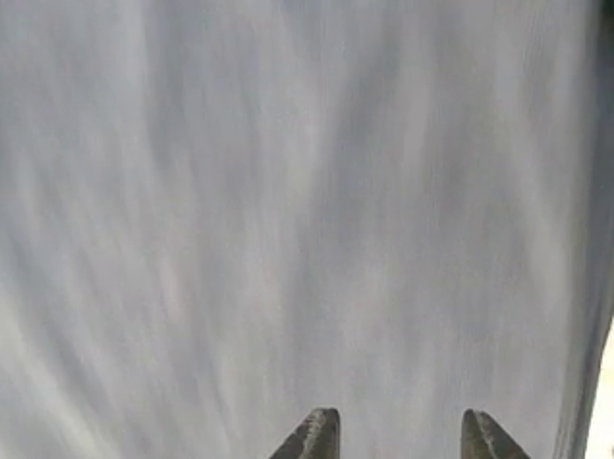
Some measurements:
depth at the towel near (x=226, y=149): 28 cm
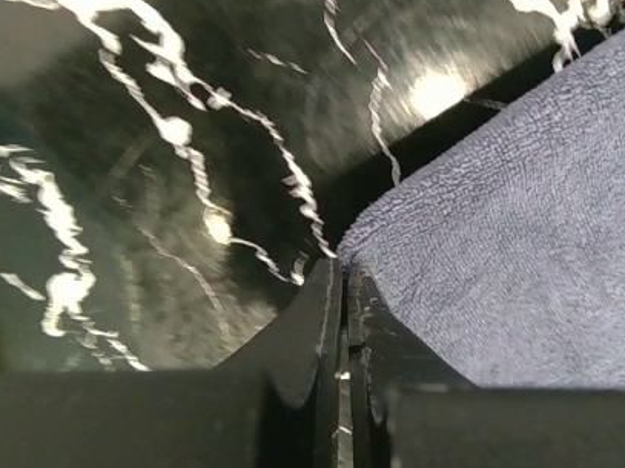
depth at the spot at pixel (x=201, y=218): 17 cm
